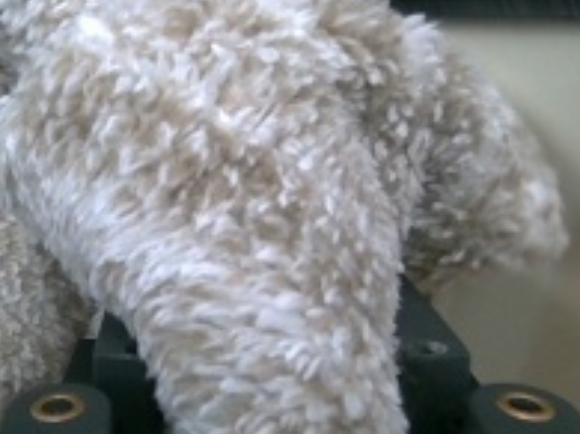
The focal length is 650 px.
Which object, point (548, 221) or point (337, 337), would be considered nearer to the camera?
point (337, 337)

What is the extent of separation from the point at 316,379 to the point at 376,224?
0.072ft

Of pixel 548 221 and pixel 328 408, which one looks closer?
pixel 328 408

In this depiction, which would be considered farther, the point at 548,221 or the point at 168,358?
the point at 548,221

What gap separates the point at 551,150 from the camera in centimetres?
9.5

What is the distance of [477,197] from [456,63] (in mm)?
18

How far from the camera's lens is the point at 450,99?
87 millimetres

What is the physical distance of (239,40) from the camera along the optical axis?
8.0 centimetres

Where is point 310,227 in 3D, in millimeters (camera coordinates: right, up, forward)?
(2, -1, 75)

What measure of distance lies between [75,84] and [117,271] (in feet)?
0.076

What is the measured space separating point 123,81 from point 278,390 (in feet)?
0.131

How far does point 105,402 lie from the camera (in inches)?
2.70

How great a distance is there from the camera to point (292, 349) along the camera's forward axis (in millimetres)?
69

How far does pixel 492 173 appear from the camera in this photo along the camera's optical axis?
9.1 centimetres

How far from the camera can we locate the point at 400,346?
3.11 inches

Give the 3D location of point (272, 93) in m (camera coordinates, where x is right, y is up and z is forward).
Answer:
(-0.002, 0.014, 0.078)

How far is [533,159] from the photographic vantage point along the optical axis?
3.66 inches

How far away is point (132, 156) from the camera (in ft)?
0.245

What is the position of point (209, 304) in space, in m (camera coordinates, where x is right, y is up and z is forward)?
(-0.009, -0.010, 0.070)

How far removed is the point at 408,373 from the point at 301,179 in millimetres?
26
